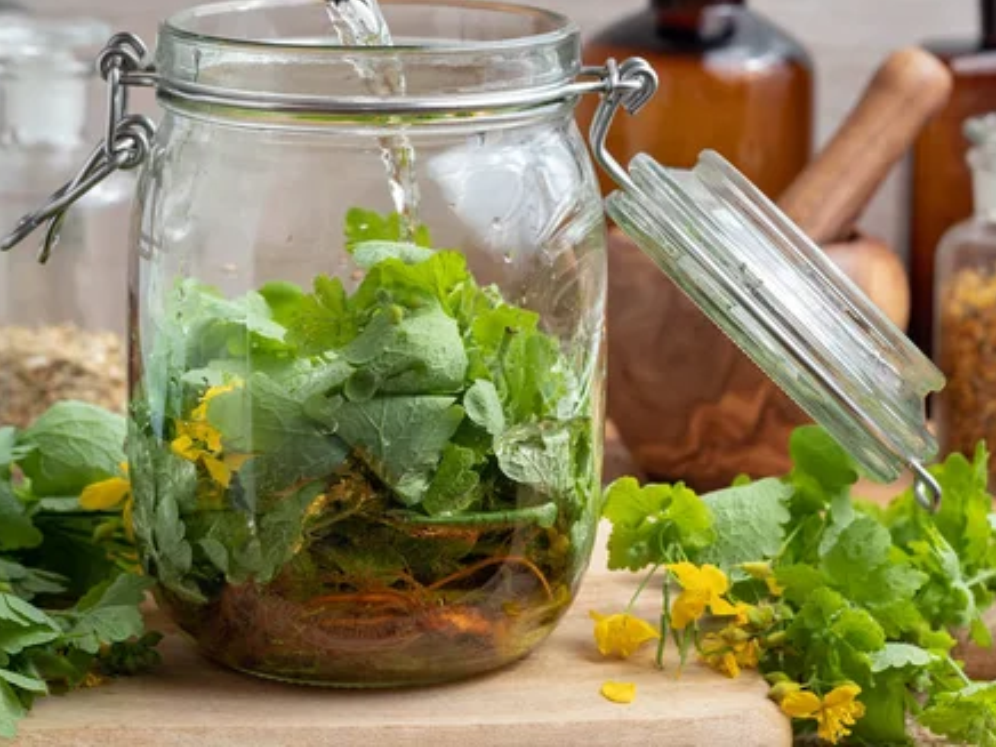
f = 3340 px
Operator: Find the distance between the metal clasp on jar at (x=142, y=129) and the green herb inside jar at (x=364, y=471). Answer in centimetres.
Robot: Approximately 10.1 centimetres.
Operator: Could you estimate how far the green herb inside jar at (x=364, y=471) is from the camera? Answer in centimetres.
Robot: Approximately 69.4 centimetres.
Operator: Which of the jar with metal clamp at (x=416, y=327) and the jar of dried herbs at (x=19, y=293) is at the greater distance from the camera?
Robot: The jar of dried herbs.
